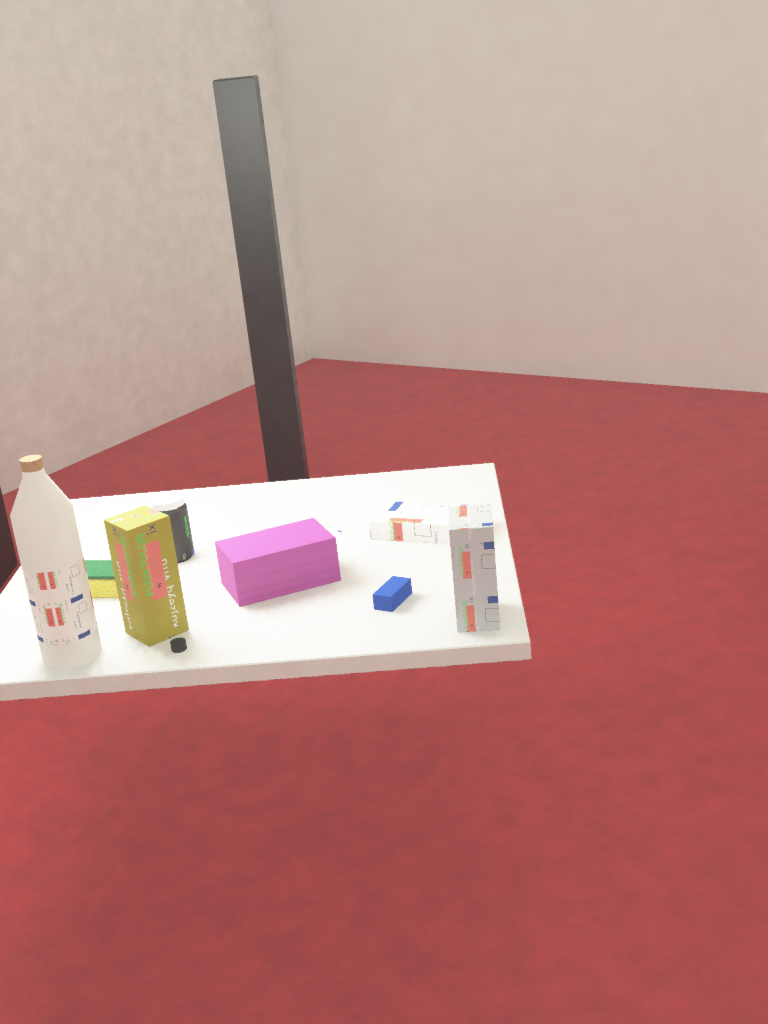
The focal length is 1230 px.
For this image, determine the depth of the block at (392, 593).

~187 cm.

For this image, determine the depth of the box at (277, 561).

~194 cm.

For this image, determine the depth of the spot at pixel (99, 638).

~183 cm.

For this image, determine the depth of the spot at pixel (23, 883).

~234 cm.

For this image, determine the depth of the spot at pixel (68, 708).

~295 cm.

